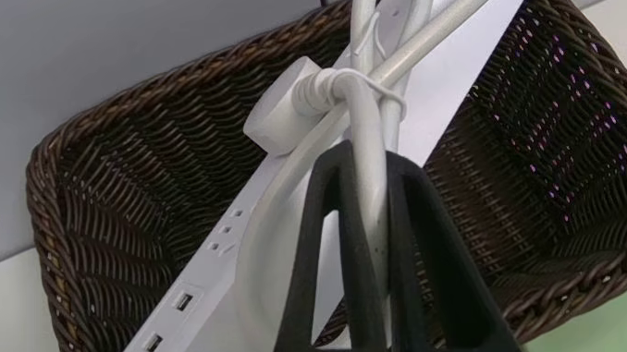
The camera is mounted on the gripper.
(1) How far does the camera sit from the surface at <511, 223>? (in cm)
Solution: 36.0
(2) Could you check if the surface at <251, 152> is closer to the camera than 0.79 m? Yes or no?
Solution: Yes.
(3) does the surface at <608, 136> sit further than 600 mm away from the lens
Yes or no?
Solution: No.
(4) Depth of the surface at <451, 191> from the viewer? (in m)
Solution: 0.376
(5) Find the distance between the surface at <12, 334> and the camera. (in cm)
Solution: 39.4
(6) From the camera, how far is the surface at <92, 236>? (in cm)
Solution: 32.3
